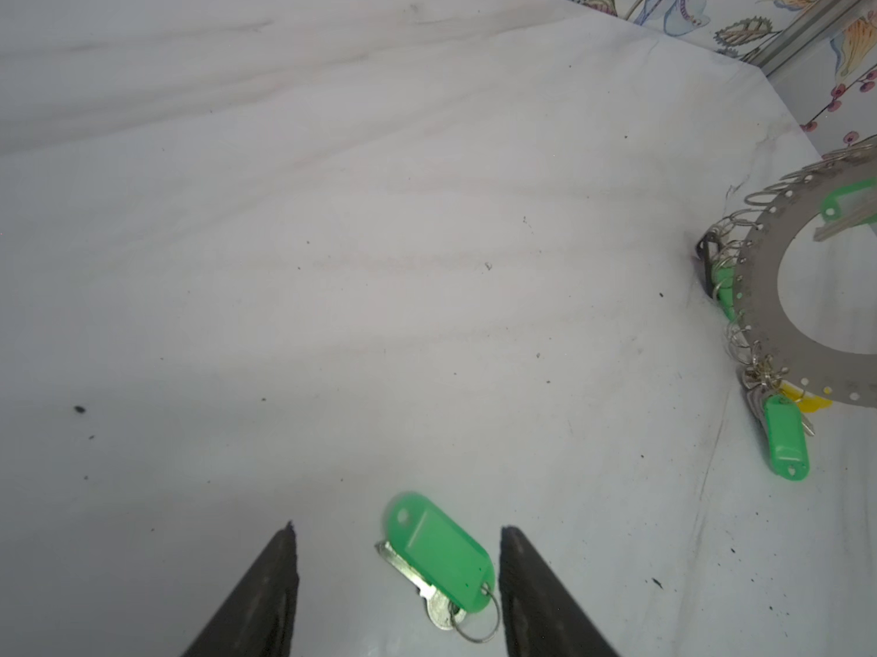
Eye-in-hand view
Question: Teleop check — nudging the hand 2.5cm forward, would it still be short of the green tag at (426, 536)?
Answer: Yep.

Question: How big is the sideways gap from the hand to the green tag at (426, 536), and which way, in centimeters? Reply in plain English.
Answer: To line the gripper up with the green tag at (426, 536), it needs to move 1.2cm to the right.

